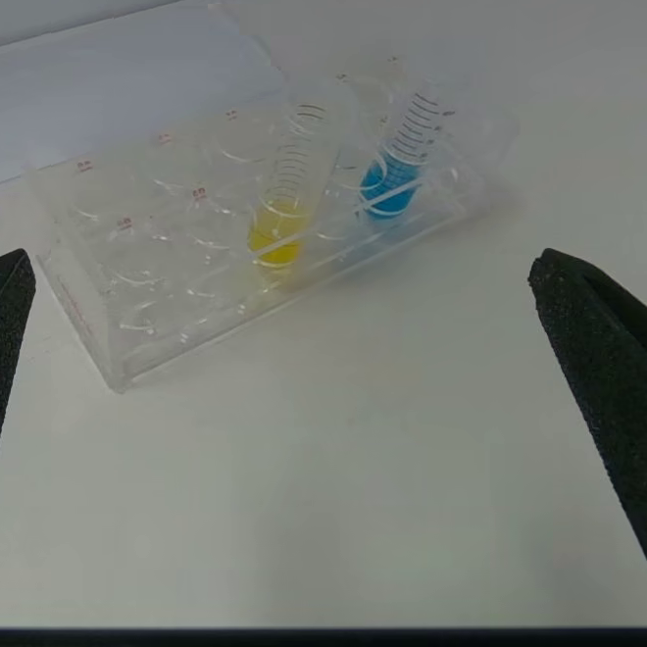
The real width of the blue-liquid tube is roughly 2.3 cm.
